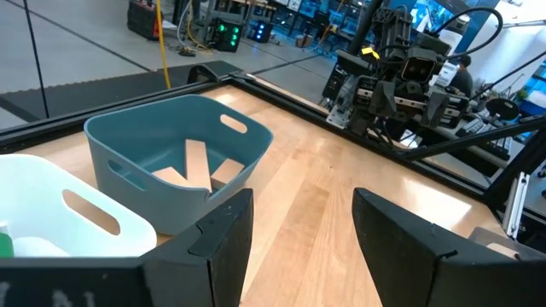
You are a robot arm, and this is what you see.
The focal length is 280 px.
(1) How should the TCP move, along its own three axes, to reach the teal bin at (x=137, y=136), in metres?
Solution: Left: 0.182 meters, down: 0.037 meters, forward: 0.232 meters
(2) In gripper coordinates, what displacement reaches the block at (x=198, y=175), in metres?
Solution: Left: 0.110 meters, down: 0.089 meters, forward: 0.230 meters
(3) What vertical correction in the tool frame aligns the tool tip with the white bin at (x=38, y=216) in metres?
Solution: Down: 0.068 meters
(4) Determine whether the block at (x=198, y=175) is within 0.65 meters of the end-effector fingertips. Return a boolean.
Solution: True
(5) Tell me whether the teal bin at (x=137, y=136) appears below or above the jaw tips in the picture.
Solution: Above
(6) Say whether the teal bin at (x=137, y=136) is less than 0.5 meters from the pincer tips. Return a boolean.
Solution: True
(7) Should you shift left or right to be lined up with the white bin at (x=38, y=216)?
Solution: Left
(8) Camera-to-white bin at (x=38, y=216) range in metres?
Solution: ~0.225 meters
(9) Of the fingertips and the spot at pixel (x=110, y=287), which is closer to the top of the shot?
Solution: The fingertips
